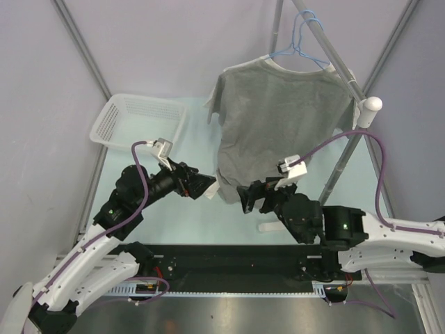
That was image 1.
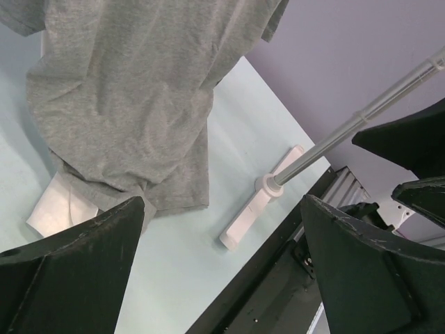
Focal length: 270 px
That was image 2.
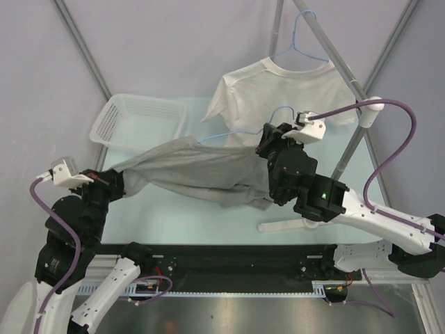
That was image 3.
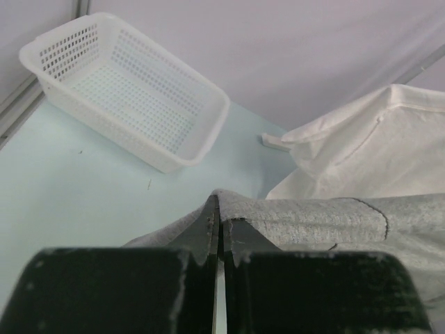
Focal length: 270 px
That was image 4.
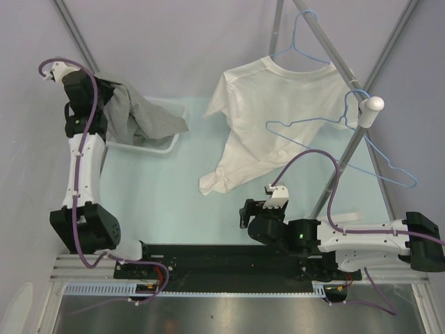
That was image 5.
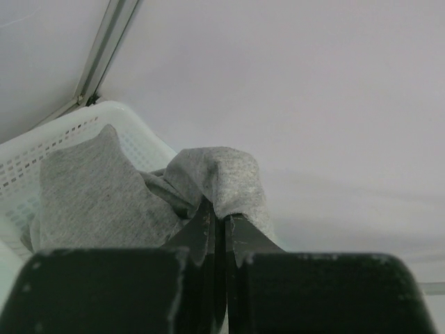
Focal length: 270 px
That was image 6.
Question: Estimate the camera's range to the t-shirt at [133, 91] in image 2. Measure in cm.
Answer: About 41.8 centimetres.

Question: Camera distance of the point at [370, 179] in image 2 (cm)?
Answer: Depth: 80.5 centimetres.

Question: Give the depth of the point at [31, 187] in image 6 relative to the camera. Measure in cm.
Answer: About 40.2 centimetres.

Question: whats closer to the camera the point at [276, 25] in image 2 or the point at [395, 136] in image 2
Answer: It looks like the point at [395, 136] in image 2 is nearer.

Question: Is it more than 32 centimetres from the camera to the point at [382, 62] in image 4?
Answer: Yes.

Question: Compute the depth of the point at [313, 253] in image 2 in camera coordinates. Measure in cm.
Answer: It's about 12.9 centimetres away.

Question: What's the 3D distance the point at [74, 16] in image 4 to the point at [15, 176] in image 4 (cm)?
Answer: I get 41.8 centimetres.

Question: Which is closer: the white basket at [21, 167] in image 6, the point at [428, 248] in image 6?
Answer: The white basket at [21, 167] in image 6 is in front.

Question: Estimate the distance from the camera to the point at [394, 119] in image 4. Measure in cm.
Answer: Maybe 47.0 centimetres.

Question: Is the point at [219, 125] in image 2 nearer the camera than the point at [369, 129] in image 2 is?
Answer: No.

